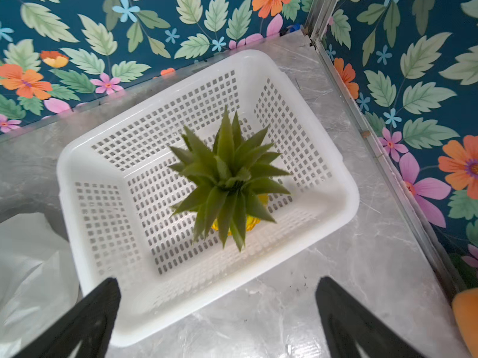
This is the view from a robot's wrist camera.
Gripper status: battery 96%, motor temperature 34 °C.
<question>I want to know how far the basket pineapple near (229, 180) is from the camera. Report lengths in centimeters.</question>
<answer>~16.4 cm</answer>
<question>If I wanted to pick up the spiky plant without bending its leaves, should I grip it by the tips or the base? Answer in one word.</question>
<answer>Base</answer>
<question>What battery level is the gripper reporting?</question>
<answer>The gripper is reporting a battery level of 96%.</answer>
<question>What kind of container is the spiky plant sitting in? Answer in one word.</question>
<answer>Basket</answer>
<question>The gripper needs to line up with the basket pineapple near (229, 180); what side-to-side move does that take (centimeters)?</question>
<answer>1.3 cm right</answer>
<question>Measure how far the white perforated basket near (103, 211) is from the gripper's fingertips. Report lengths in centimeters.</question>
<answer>~28.2 cm</answer>
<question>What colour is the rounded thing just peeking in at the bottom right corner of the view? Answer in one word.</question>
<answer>Orange</answer>
